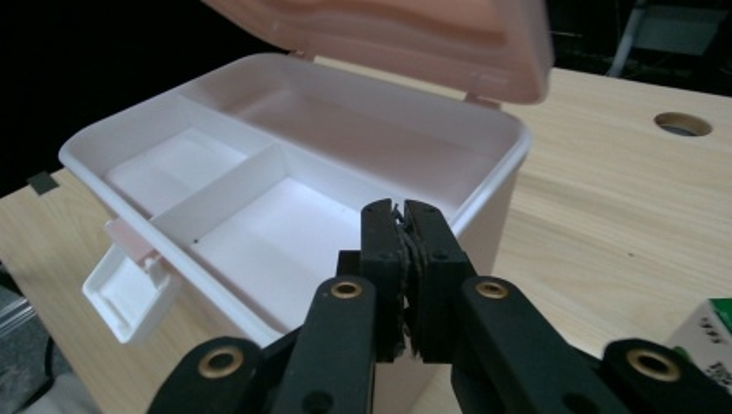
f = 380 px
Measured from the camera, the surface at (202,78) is 25.9 centimeters away.
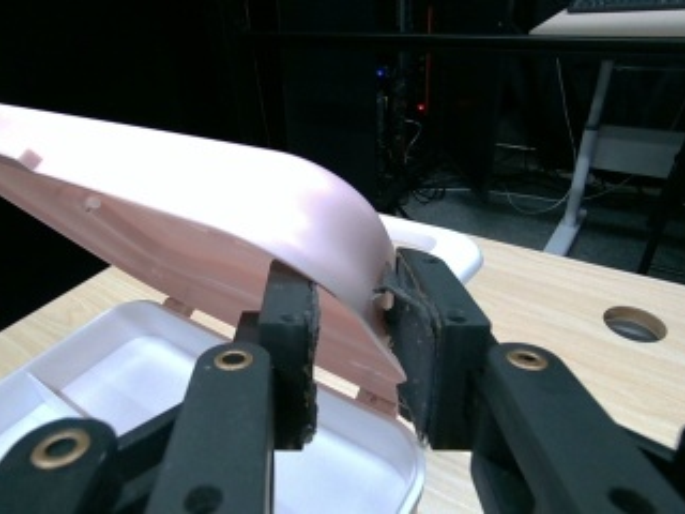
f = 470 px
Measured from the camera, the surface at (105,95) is 125.8 centimeters away.
